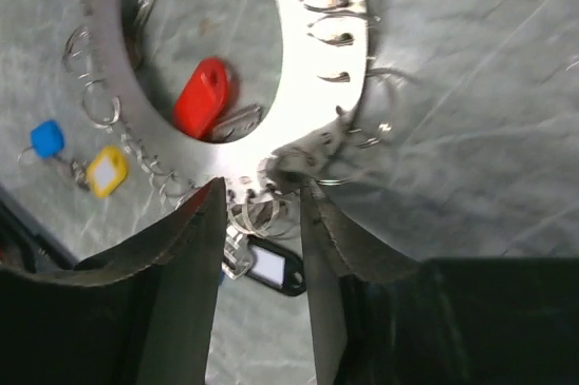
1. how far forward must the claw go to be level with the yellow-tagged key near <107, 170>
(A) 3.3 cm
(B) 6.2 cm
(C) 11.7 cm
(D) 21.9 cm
(B)
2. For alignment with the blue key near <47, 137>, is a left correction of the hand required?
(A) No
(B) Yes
(B)
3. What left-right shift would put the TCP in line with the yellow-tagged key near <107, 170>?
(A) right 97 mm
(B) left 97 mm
(B)
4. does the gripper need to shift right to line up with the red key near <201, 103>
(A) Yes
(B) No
(B)
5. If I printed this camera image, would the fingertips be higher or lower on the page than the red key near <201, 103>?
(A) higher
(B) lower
(B)
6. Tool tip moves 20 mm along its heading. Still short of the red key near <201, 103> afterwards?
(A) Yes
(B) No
(A)
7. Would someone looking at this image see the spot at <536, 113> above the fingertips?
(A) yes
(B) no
(A)
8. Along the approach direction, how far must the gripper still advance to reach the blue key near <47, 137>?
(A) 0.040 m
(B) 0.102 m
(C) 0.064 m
(B)
